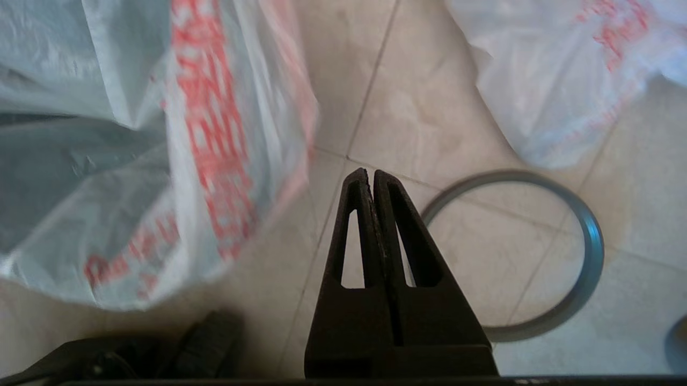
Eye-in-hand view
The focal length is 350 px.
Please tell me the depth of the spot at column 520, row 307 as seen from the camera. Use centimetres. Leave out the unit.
50.2

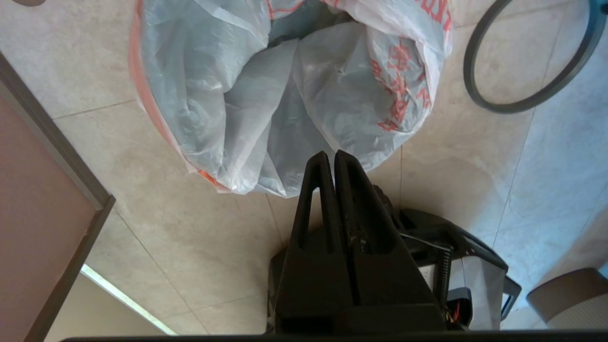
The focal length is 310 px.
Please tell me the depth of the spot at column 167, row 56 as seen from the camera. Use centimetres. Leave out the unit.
24.1

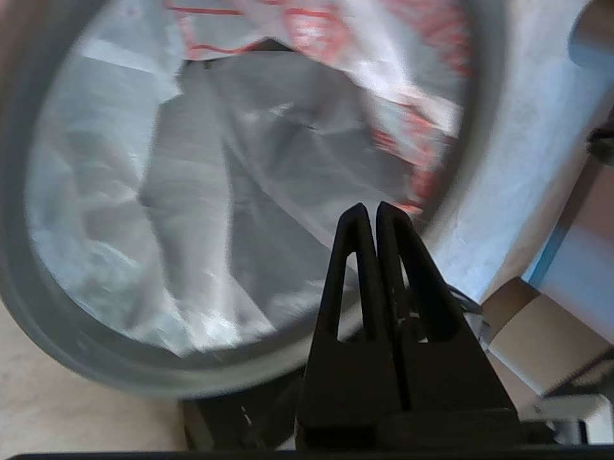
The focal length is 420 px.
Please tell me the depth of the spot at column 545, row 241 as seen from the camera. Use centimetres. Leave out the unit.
130.7

